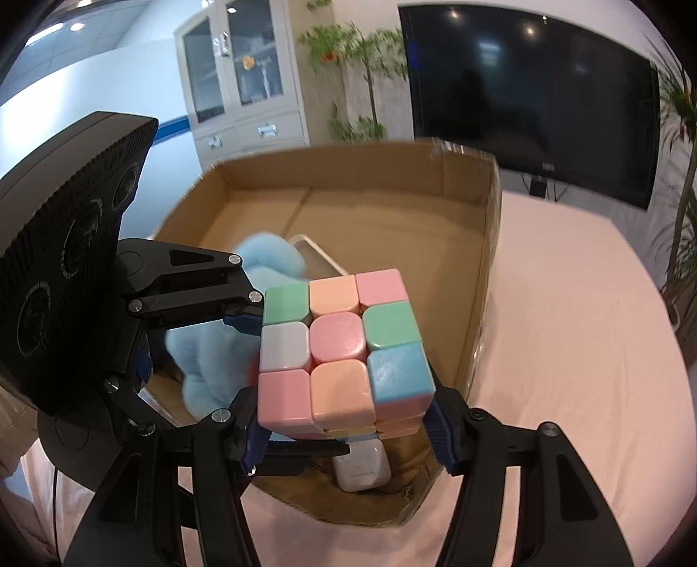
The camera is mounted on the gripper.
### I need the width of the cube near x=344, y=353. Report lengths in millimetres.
18mm

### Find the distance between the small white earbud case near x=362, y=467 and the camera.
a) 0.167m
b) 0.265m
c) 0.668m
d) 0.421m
a)

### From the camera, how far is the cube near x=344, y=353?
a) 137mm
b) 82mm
b)

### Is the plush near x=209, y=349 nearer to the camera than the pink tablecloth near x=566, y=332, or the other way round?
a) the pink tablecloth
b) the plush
b)

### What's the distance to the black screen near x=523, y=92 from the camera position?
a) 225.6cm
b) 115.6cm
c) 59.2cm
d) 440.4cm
c)

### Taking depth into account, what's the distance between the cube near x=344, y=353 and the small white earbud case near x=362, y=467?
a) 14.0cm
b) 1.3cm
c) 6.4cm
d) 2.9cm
a)

